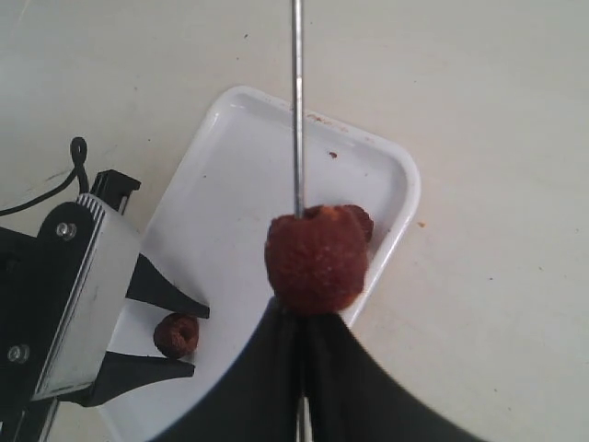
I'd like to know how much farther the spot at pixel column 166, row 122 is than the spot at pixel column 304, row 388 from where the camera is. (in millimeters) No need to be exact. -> Approx. 287mm
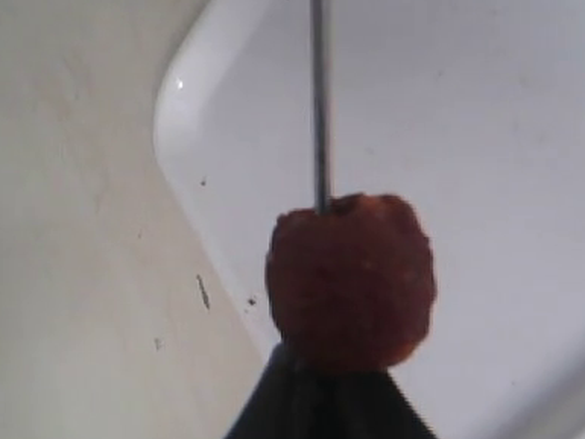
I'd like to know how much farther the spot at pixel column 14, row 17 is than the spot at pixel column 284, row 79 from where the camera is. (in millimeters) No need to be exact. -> Approx. 142mm
